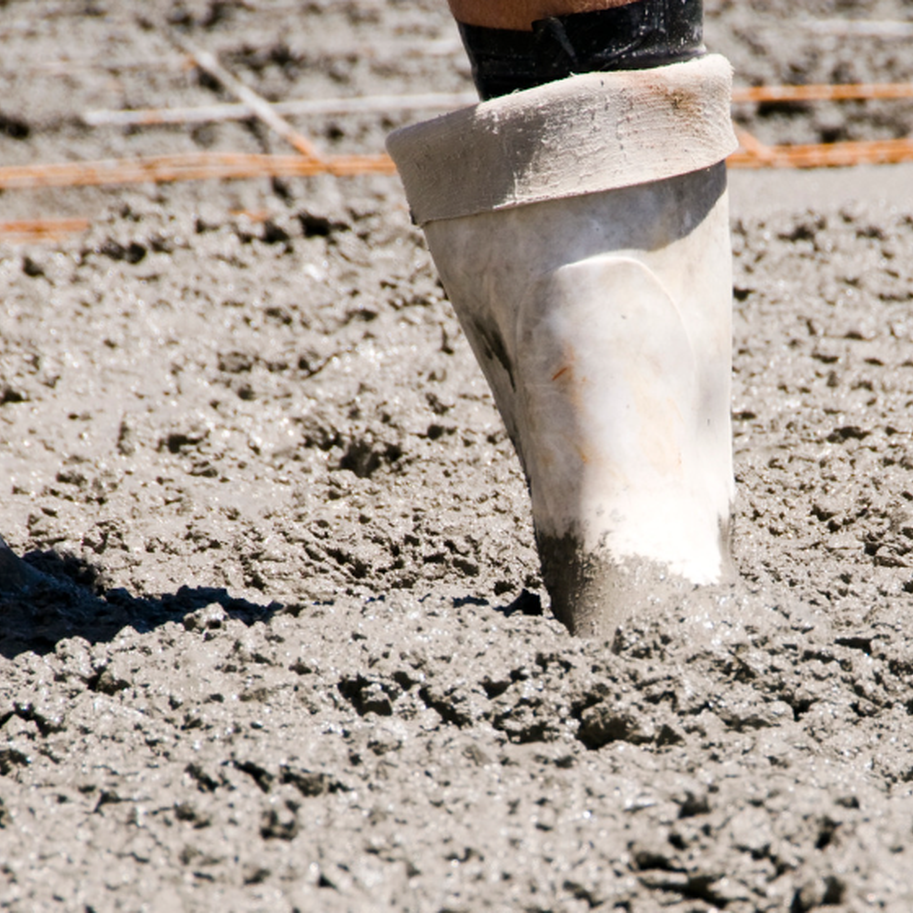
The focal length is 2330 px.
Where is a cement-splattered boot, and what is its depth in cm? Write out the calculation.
Location: (600, 317)
Opposite edges: (563, 83), (643, 612)
Span in pixels = sqrt((643 - 563)^2 + (612 - 83)^2) = 535 px
Actual span ≈ 24.5 cm
Distance from the camera = focal length * actual span / span in pixels = 2330 * 24.5 / 535 = 106.7 cm
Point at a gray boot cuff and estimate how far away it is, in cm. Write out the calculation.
Location: (568, 139)
Opposite edges: (403, 175), (731, 105)
Span in pixels = sqrt((731 - 403)^2 + (175 - 105)^2) = 335 px
Actual span ≈ 15.2 cm
Distance from the camera = focal length * actual span / span in pixels = 2330 * 15.2 / 335 = 105.7 cm
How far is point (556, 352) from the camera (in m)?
1.07
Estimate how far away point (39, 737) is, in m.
1.01
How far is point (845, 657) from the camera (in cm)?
104.3
